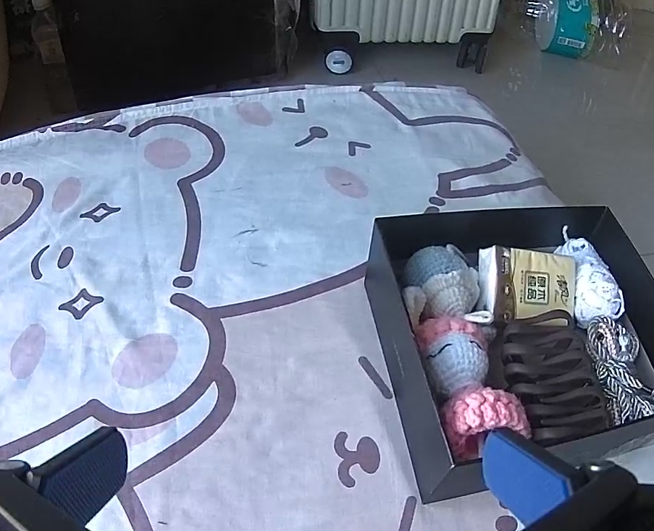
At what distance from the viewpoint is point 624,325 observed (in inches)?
14.15

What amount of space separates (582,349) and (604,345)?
26 millimetres

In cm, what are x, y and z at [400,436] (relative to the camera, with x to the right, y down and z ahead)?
(4.8, 10.8, 33.0)

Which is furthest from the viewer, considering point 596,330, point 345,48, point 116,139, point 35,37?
point 345,48

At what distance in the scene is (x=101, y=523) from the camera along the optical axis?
28.0 cm

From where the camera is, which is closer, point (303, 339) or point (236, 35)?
point (303, 339)

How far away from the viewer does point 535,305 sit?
36.0 centimetres

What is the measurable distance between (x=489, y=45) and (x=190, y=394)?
1.020 m

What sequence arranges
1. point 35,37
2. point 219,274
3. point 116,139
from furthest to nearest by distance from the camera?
1. point 35,37
2. point 116,139
3. point 219,274

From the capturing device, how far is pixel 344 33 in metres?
0.904

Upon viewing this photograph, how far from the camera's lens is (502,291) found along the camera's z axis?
0.355 metres

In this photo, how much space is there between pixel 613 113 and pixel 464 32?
0.338 metres

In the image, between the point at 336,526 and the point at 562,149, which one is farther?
the point at 562,149

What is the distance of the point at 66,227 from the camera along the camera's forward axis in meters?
0.438

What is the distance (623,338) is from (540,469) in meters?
0.293

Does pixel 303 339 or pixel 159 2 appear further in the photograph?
pixel 159 2

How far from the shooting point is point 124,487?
0.296 meters

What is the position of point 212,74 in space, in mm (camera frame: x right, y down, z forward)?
(-184, -316, 836)

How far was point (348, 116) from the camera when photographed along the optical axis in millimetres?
551

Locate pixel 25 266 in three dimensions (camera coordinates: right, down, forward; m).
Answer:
(-0.254, -0.003, 0.408)

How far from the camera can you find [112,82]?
0.784 m

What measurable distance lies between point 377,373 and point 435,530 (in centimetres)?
11.3

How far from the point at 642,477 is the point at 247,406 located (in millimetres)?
282
